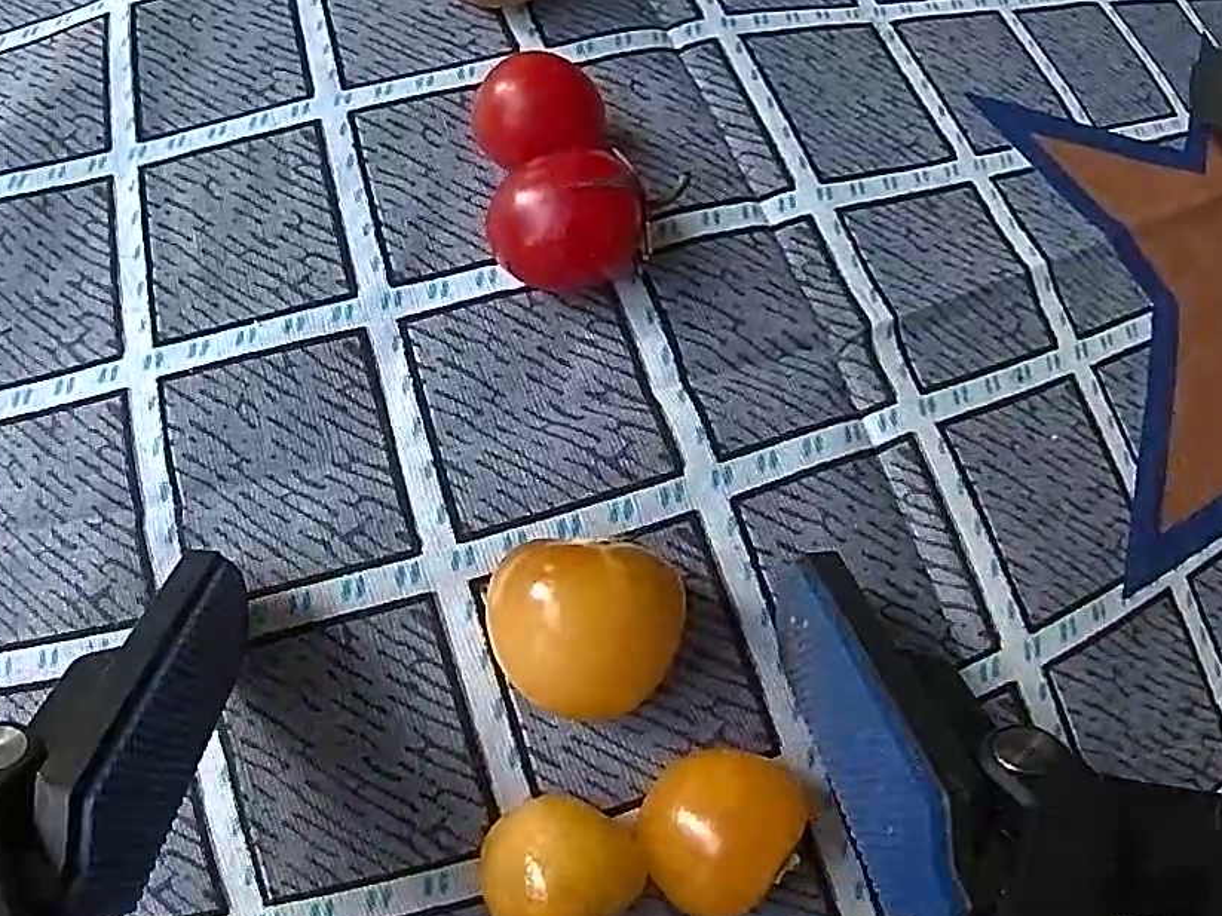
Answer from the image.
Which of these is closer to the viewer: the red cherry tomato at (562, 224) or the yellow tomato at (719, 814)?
The yellow tomato
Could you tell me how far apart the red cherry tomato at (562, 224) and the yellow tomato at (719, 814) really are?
3in
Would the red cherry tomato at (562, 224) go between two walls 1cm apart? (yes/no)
No
